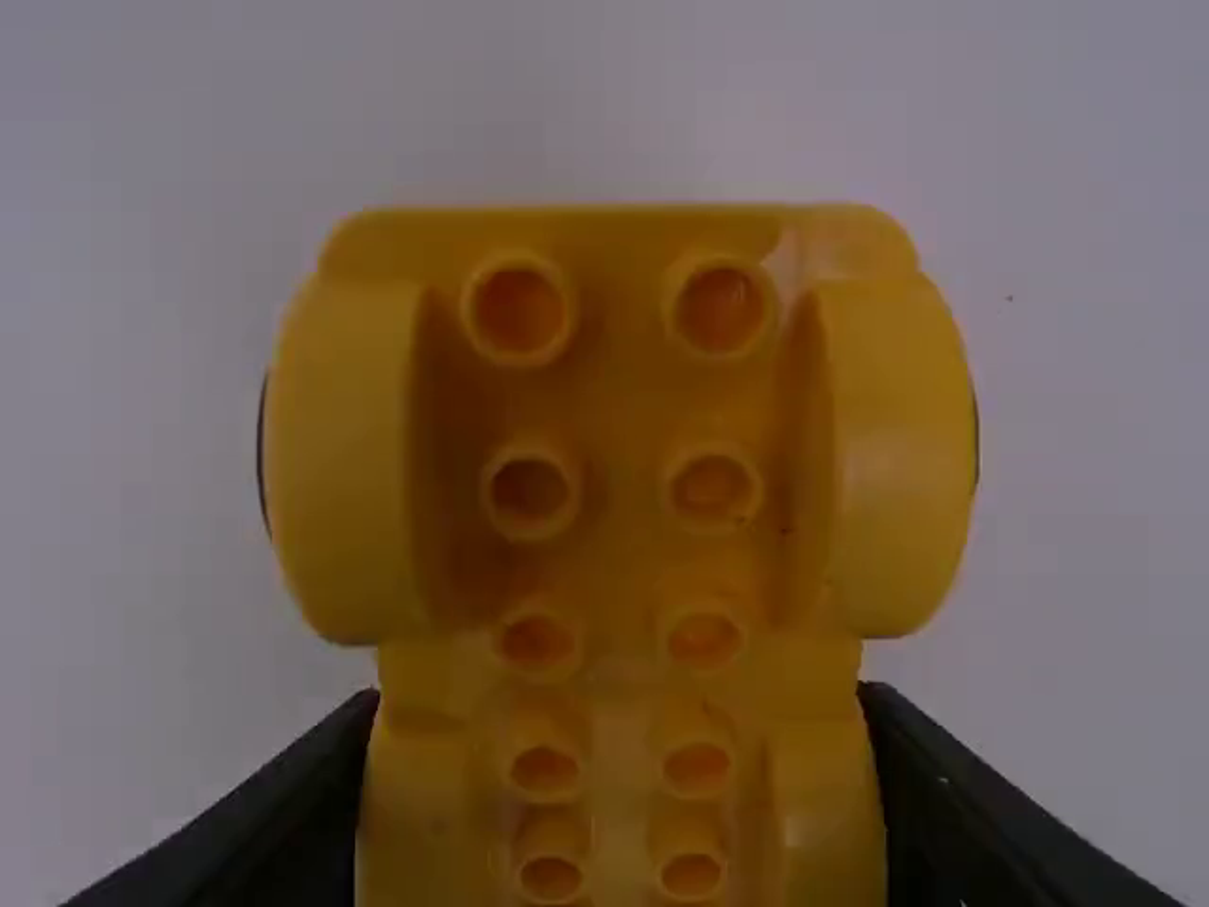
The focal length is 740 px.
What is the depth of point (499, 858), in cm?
8.0
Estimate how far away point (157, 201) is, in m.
0.126
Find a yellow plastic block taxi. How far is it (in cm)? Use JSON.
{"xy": [614, 435], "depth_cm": 6.9}
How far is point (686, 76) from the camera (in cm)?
12.6
